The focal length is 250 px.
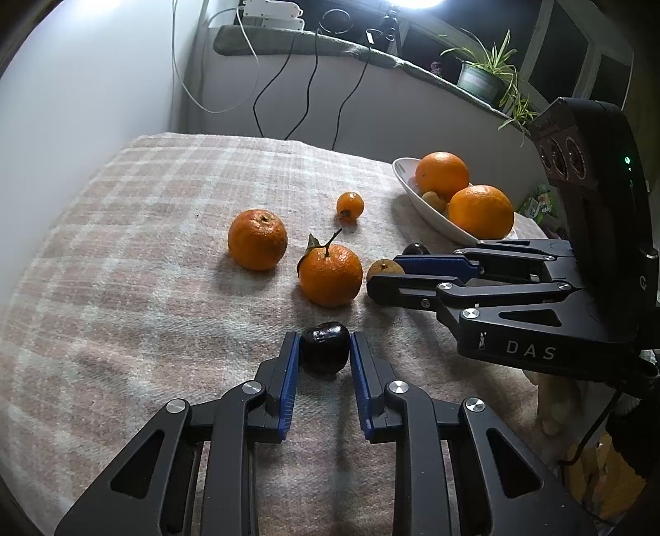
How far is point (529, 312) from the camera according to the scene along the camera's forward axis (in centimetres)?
7.0

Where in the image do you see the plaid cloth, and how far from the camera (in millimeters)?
[123, 256], 133 millimeters

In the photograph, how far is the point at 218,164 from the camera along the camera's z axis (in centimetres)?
23.5

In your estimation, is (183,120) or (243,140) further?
(183,120)

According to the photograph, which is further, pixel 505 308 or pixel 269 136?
pixel 269 136

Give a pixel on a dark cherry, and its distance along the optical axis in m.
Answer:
(325,347), 0.113 m

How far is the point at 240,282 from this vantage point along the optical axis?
14.6 cm

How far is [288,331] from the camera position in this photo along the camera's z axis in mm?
123

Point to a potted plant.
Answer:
[480, 78]

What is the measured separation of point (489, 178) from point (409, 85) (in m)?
0.437

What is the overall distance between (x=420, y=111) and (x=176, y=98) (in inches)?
23.01

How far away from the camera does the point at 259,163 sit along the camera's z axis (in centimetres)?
25.5

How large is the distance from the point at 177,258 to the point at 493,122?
0.836m

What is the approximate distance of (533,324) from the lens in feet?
0.213

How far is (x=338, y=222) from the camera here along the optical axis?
213 millimetres

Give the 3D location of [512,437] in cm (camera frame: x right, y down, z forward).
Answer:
(5.4, 4.8, 4.7)

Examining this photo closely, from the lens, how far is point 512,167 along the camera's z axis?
652mm

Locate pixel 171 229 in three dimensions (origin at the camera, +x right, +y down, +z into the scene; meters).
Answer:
(-0.113, -0.033, 0.160)

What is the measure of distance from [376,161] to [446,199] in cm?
13.6

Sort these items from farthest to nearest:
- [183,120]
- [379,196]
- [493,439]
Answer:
1. [183,120]
2. [379,196]
3. [493,439]
